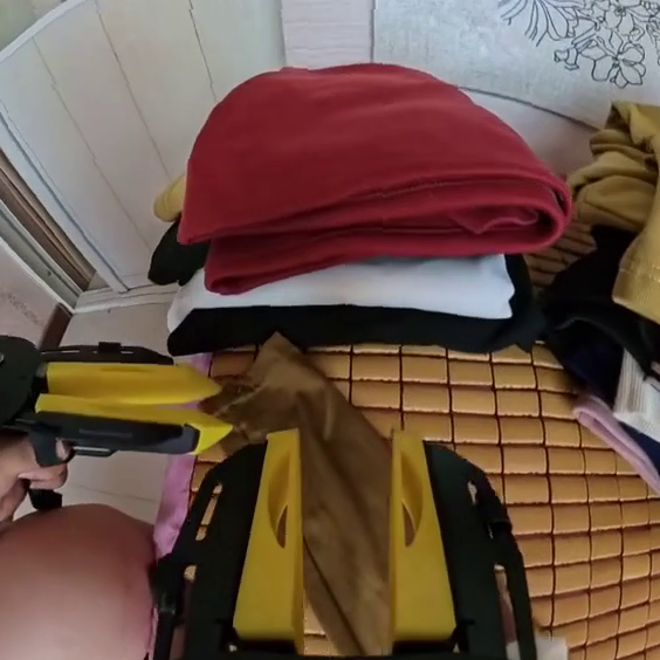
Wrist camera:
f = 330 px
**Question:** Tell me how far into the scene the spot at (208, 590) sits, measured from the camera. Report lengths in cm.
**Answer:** Maybe 5.2 centimeters.

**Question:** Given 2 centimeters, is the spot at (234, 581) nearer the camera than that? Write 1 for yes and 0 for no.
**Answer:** 0

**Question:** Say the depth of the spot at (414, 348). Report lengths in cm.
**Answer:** The depth is 23.2 centimeters.

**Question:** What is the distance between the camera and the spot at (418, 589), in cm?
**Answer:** Its depth is about 5.1 centimeters.

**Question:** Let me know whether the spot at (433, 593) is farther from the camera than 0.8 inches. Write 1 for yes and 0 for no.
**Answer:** 1

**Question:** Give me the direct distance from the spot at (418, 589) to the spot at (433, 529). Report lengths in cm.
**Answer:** It comes to 1.7 centimeters.

